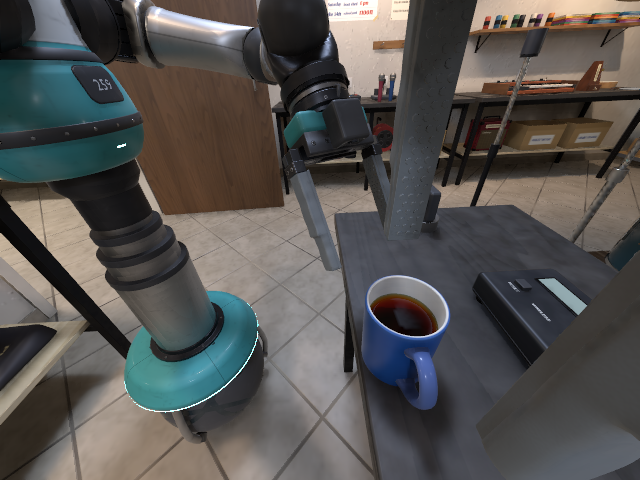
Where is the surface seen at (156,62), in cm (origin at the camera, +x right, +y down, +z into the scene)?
(-32.0, -34.8, 45.9)

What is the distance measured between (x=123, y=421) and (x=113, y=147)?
1001 millimetres

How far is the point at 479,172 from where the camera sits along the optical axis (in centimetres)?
268.7

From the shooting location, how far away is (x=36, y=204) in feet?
7.991

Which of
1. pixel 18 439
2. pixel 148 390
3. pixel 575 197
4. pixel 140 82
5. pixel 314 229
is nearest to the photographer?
pixel 314 229

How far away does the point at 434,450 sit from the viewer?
213mm

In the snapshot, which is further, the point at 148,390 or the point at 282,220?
the point at 282,220

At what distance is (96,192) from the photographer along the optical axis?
1.247 feet

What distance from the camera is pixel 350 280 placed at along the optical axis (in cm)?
39.2

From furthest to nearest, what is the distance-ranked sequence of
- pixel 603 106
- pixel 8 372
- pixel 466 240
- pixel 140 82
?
pixel 603 106, pixel 140 82, pixel 8 372, pixel 466 240

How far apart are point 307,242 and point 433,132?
160.2 centimetres

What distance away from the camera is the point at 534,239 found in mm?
464

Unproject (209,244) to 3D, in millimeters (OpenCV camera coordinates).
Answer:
(-811, 33, 1718)

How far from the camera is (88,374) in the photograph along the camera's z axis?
3.206 feet

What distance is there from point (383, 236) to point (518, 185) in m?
2.686

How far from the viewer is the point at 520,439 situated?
0.146ft

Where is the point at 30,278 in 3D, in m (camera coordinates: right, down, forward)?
(-1.839, 0.245, 1.487)

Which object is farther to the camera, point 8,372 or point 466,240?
point 8,372

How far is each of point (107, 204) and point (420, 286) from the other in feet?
1.669

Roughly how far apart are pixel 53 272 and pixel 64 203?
2592 mm

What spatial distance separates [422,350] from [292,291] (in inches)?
45.29

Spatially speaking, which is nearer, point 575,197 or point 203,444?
point 203,444

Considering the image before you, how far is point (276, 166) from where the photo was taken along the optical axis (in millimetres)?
1939
